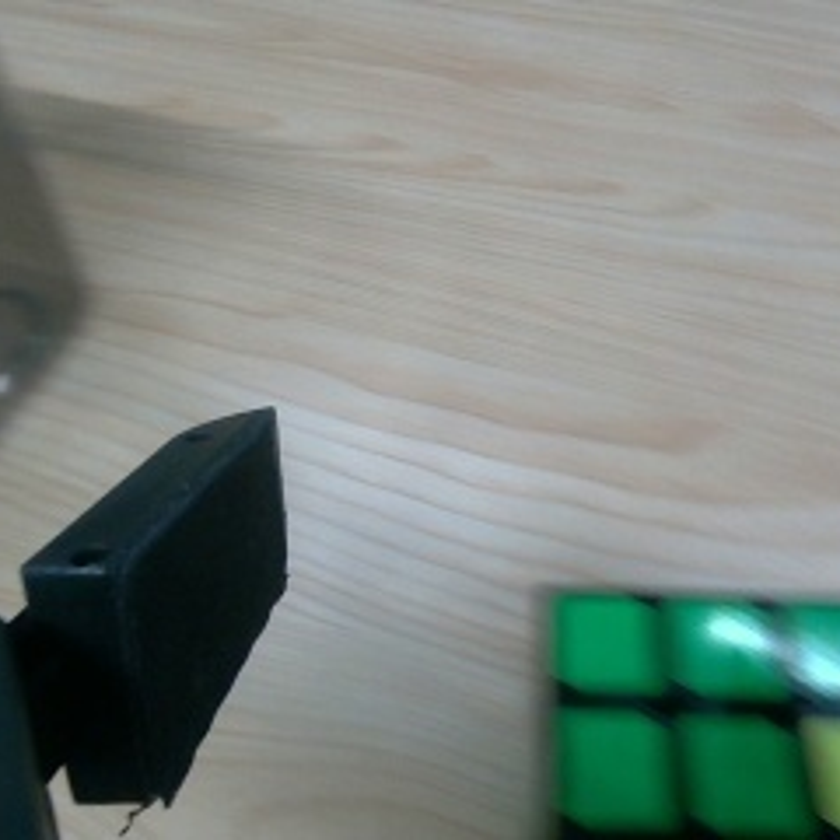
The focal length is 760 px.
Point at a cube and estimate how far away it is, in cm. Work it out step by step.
Pixel: (729, 726)
Endpoints: (684, 777), (803, 777)
Size in pixels = 803 - 684 = 119 px
Real size: about 1.7 cm
Depth = focal length * real size / size in pixels = 760 * 1.7 / 119 = 10.9 cm
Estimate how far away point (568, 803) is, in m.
0.10
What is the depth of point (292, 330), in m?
0.23
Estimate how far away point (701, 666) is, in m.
0.12
